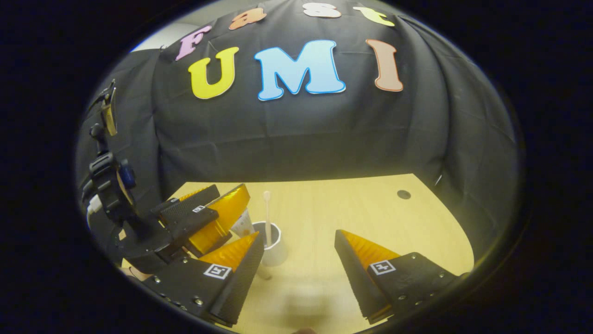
**Which of these is closer to the viewer: the spot at pixel (299, 184) or the cup at pixel (274, 247)?**
The cup at pixel (274, 247) is closest.

**Compare the spot at pixel (239, 247) with the spot at pixel (268, 85): which one is closer to the camera?**
The spot at pixel (239, 247) is in front.

**is the spot at pixel (204, 130) nearer to camera compared to the spot at pixel (241, 266)**
No.

**What's the distance from my viewpoint to the spot at pixel (196, 123)? Roughly is fine.**
0.65 m.

**What's the distance to the spot at pixel (328, 148) from the camera position? Roughly is fine.**
Around 0.63 m.

**Checking: how far is the spot at pixel (239, 247) from the spot at pixel (328, 148)? Roughly is fine.**
Somewhere around 0.59 m.

